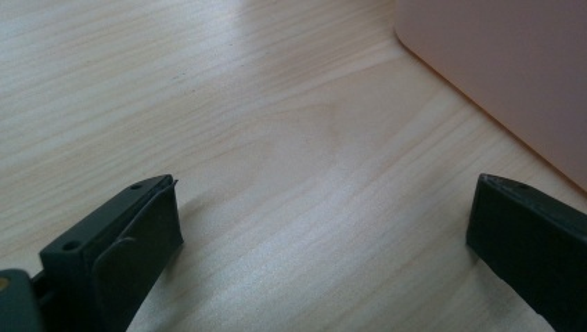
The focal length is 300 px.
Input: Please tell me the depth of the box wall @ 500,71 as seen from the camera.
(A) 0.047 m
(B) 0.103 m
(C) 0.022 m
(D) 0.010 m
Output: (B)
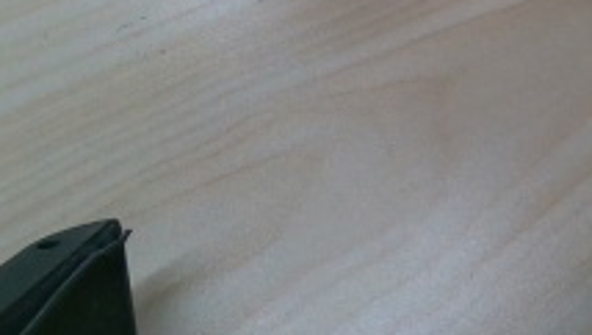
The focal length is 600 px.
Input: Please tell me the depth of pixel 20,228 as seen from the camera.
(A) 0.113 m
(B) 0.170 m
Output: (A)
